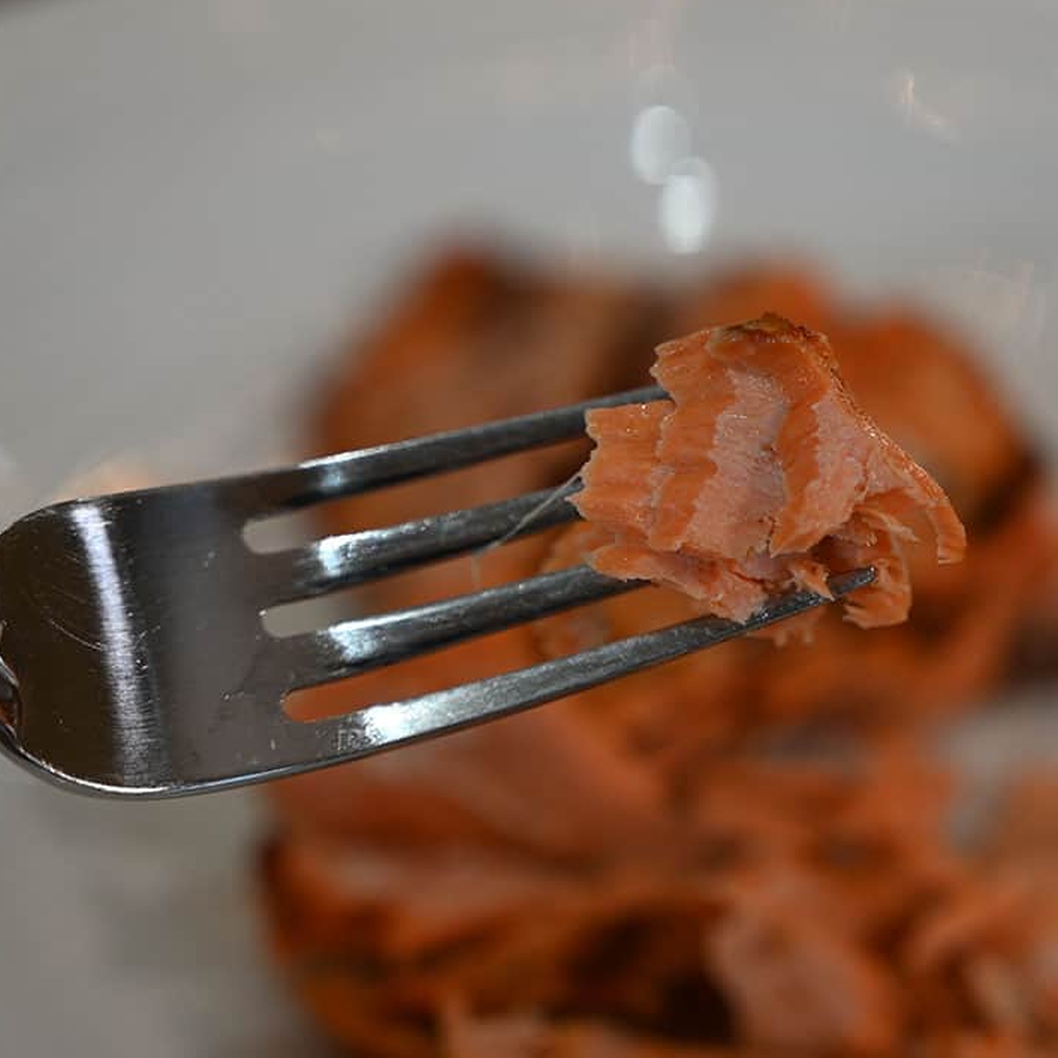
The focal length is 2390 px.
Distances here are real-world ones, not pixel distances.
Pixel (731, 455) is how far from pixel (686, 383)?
6 millimeters.
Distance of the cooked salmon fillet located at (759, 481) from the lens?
176 millimeters.
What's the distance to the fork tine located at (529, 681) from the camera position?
183 millimeters.
